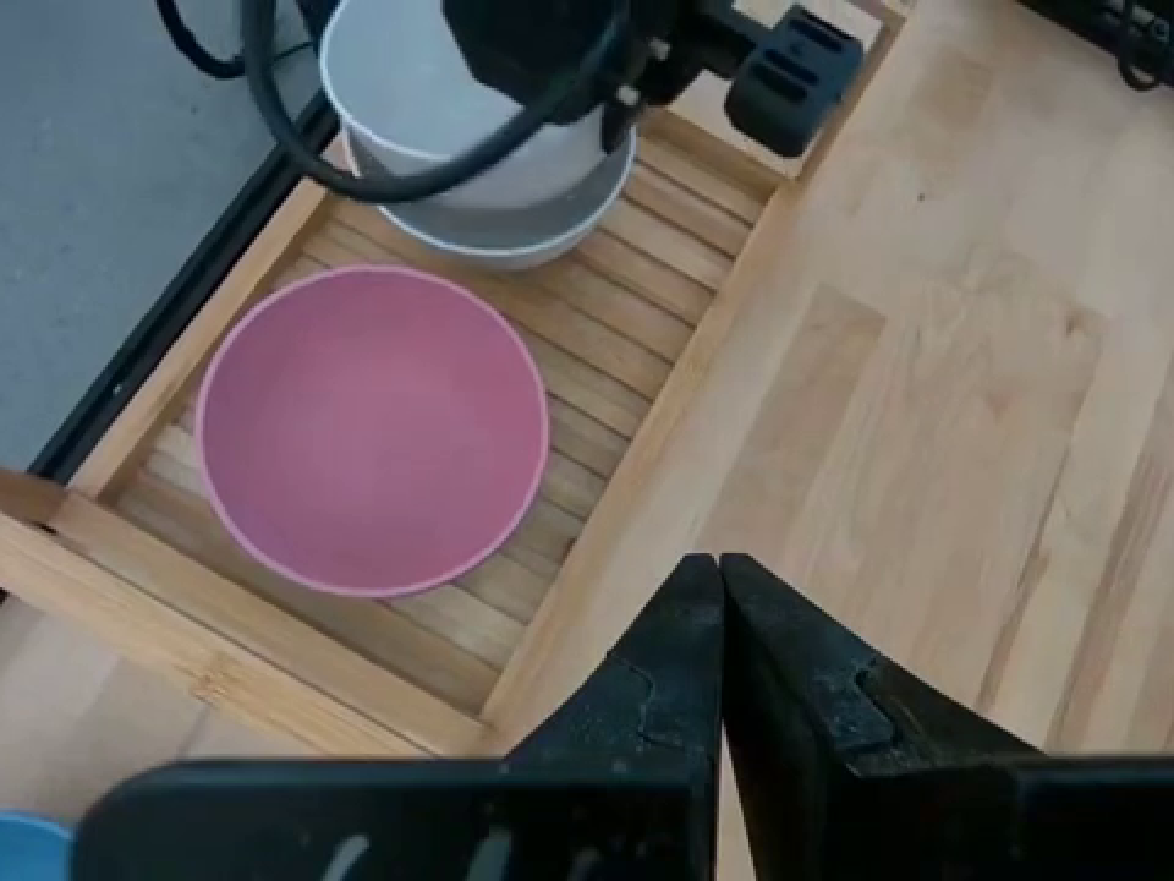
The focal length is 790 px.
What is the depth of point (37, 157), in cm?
127.5
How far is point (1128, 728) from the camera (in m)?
0.47
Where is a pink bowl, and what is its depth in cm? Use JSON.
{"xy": [370, 419], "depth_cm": 38.9}
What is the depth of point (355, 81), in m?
0.36
